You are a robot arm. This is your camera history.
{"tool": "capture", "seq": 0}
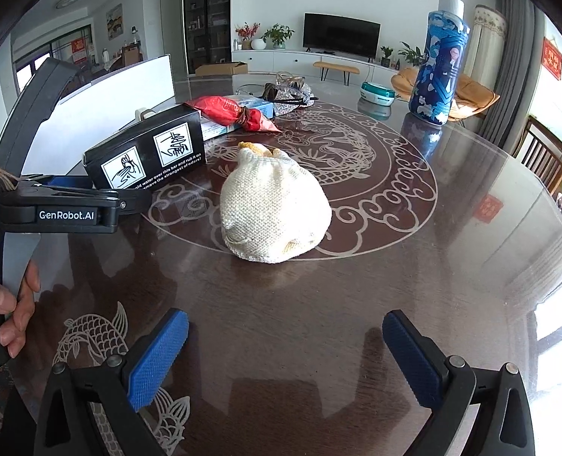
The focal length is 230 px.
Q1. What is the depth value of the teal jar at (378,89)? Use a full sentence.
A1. The picture puts the teal jar at (378,89) at a depth of 14.4 inches.

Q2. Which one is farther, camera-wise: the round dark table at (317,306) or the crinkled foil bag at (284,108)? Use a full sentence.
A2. Comparing how far the round dark table at (317,306) and the crinkled foil bag at (284,108) are from the camera, the farther is the crinkled foil bag.

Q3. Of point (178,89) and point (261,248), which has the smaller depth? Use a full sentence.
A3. When point (178,89) and point (261,248) are compared by distance to the camera, the closer is point (261,248).

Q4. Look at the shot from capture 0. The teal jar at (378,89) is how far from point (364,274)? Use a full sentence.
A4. The distance of point (364,274) from the teal jar at (378,89) is about 15.9 inches.

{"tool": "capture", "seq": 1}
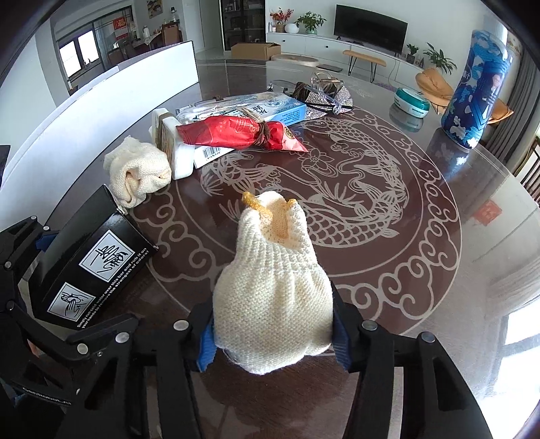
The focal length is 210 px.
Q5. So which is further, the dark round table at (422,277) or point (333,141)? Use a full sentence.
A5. Of the pair the dark round table at (422,277) and point (333,141), the one farther out is point (333,141).

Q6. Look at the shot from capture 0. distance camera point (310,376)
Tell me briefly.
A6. Point (310,376) sits 3.7 inches from the camera.

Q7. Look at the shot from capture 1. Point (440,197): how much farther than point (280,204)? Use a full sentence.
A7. How much farther point (440,197) is than point (280,204) from the camera: 1.6 inches.

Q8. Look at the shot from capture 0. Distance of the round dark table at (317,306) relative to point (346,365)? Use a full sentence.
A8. The distance from point (346,365) to the round dark table at (317,306) is 1.4 inches.

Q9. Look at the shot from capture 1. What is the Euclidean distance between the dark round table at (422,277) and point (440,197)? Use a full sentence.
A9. Measured point to point, the dark round table at (422,277) and point (440,197) are 4.2 inches apart.

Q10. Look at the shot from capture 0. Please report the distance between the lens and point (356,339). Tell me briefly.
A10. The range from the camera to point (356,339) is 4.2 inches.

